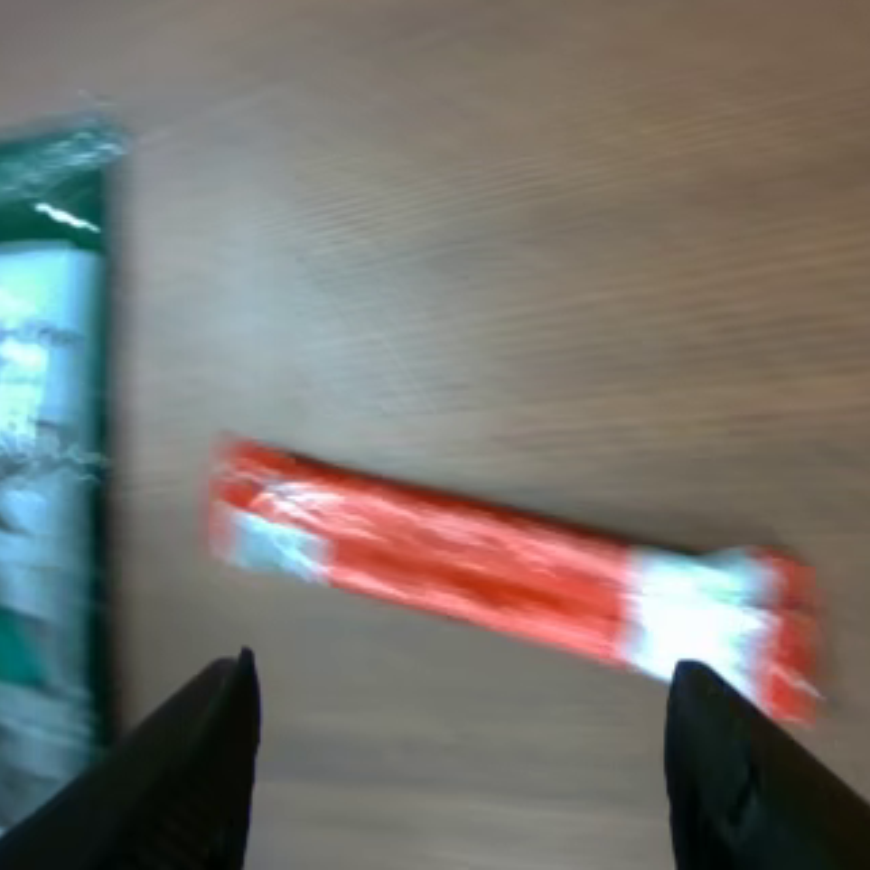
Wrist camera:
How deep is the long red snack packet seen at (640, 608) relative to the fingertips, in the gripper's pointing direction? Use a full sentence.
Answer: The remaining forward travel before the fingers are even with the long red snack packet is 8.0 cm.
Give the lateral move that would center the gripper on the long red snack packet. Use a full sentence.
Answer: The lateral shift required before the jaws line up with the long red snack packet is 3.8 cm right.
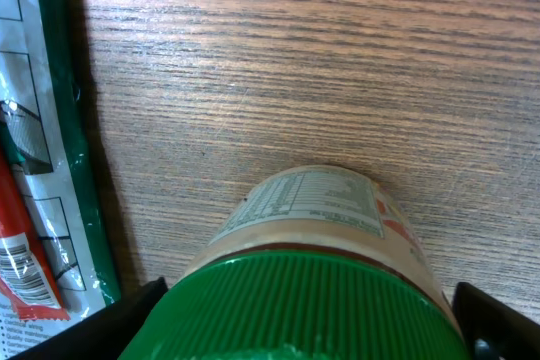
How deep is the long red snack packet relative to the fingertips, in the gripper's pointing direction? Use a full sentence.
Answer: The remaining forward travel before the fingers are even with the long red snack packet is 1.8 cm.
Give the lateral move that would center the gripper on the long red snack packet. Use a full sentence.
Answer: The lateral shift required before the jaws line up with the long red snack packet is 10.3 cm left.
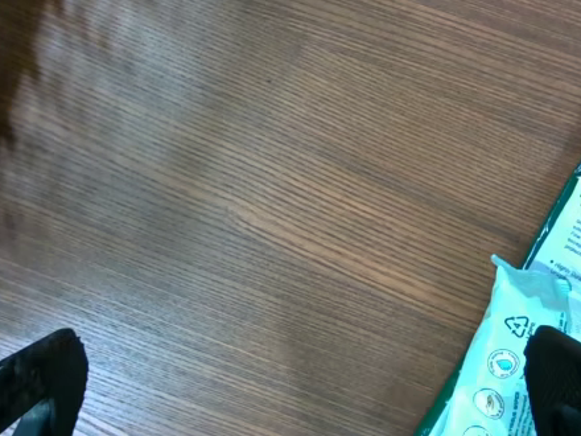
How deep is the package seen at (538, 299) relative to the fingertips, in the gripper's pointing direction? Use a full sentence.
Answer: The remaining forward travel before the fingers are even with the package seen at (538, 299) is 7.4 cm.
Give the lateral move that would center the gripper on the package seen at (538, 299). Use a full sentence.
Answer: The lateral shift required before the jaws line up with the package seen at (538, 299) is 9.8 cm right.
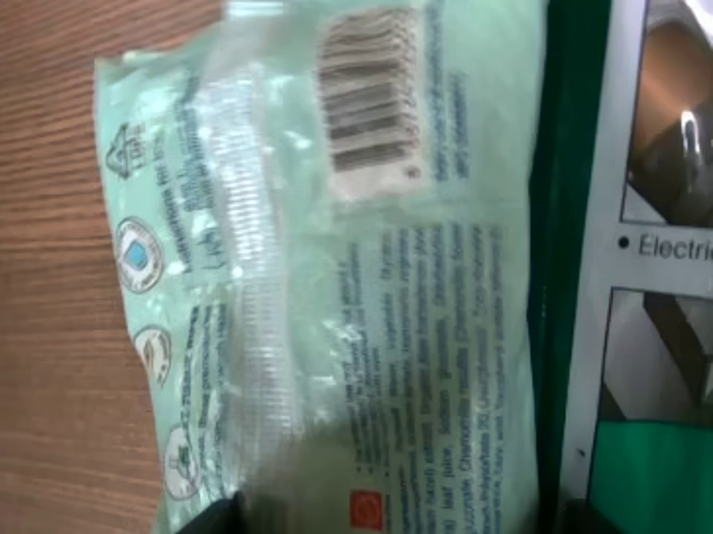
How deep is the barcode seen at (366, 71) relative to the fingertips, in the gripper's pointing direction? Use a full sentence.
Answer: The remaining forward travel before the fingers are even with the barcode seen at (366, 71) is 1.8 cm.
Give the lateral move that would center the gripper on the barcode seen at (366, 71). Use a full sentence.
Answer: The lateral shift required before the jaws line up with the barcode seen at (366, 71) is 0.5 cm left.
